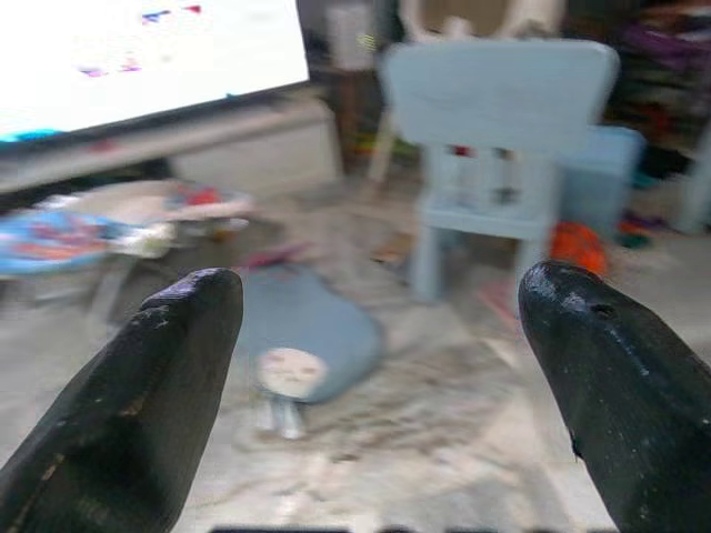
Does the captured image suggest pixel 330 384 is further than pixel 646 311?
Yes

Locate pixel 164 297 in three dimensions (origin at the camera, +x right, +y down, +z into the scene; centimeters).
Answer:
(-3.3, 0.5, 7.7)

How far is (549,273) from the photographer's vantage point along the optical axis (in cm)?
9.2

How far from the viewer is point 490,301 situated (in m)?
1.118

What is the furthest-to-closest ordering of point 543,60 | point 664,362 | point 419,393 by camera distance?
point 419,393, point 543,60, point 664,362

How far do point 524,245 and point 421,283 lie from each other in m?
0.267

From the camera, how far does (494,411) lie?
2.952ft

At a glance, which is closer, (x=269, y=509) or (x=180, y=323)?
(x=180, y=323)

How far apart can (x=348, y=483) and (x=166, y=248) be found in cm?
66.5

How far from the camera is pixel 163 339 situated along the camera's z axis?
0.067 metres

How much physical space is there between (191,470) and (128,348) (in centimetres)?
2.5

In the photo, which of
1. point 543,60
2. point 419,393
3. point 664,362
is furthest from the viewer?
point 419,393

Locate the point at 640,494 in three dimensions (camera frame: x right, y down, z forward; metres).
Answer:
(0.040, 0.033, 0.064)

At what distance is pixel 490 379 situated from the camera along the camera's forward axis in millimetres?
955

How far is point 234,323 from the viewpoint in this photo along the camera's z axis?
99 millimetres

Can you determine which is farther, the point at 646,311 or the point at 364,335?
the point at 364,335

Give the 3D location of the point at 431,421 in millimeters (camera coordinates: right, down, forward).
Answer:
(148, 313, 902)

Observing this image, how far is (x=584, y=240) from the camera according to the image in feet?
3.295

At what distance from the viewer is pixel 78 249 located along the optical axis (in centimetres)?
109.3

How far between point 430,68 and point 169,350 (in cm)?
85.3

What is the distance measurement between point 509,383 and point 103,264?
2.970 feet

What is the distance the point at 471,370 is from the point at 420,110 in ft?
1.806

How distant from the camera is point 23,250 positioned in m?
1.018
